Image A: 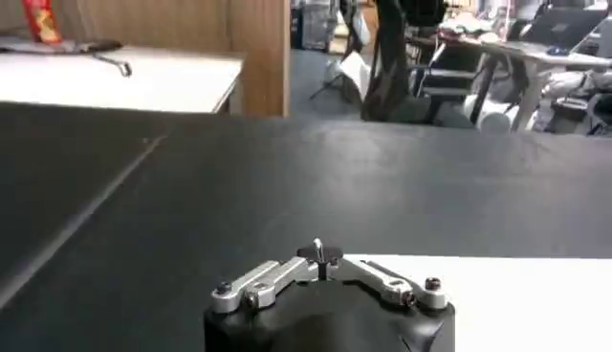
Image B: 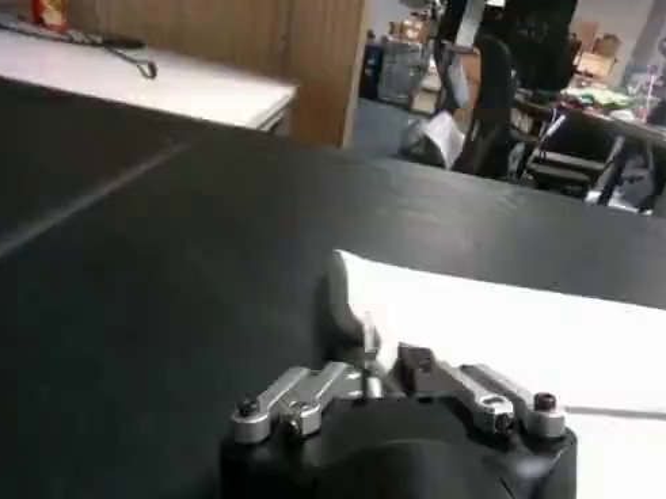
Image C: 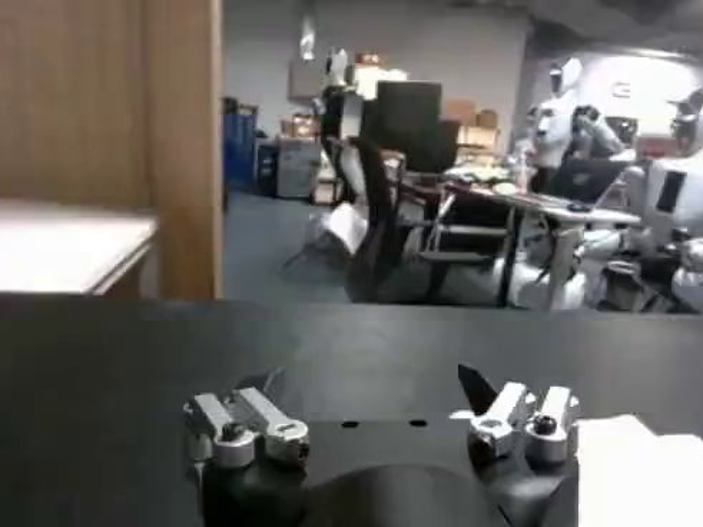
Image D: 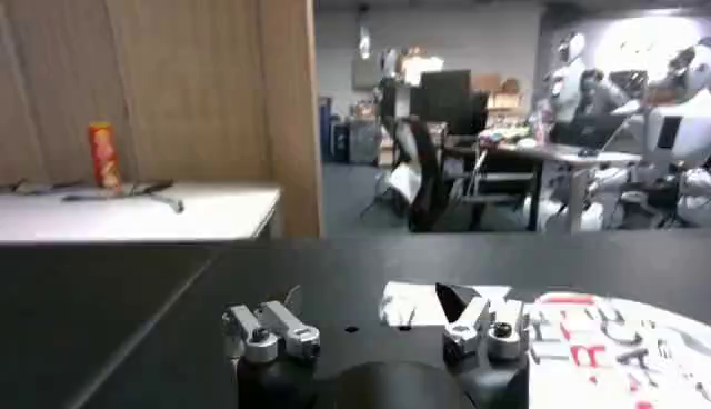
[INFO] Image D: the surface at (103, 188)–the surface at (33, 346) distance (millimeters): 972
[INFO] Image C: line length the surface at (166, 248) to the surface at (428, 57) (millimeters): 5775
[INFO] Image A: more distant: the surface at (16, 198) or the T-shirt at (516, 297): surface at (16, 198)
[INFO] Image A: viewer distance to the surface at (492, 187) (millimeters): 361
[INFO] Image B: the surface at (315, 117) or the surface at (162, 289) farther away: surface at (315, 117)
